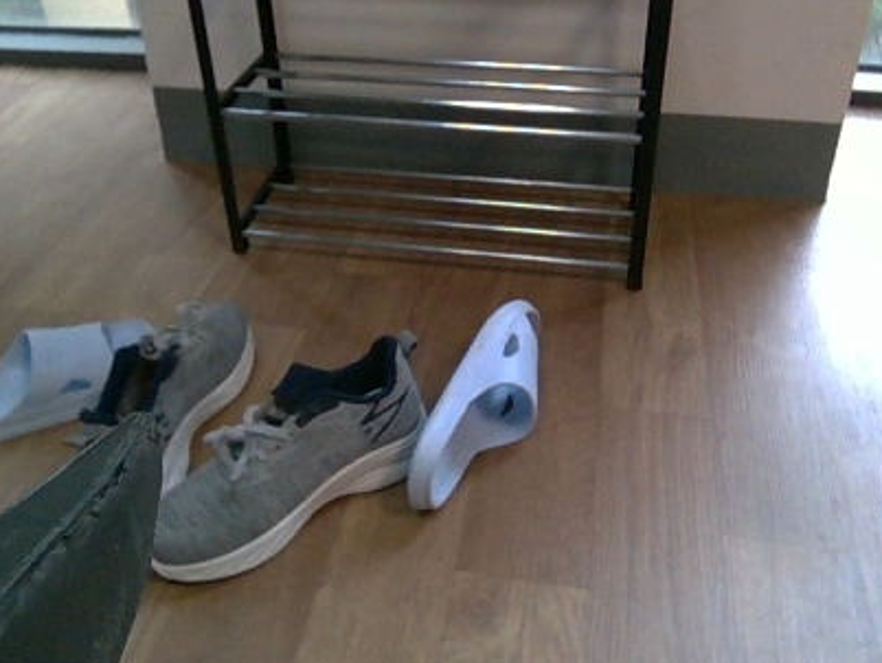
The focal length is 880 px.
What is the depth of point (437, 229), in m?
1.14
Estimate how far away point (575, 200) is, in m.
1.19
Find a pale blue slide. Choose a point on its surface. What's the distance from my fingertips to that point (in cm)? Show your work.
Where the fingertips would meet: at (520, 443), depth ≈ 10.0 cm
Pale blue slide: at (488, 402), depth ≈ 81.0 cm
Ahead = object depth - fingertip depth = 81.0 - 10.0 = 71.0 cm
Right of the fingertips ≈ 2.5 cm
Down from the fingertips ≈ 12.1 cm
Total distance = √(ahead² + right² + down²) = √(71.0² + 2.5² + 12.1²) = 72.1 cm
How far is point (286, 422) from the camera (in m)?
0.77
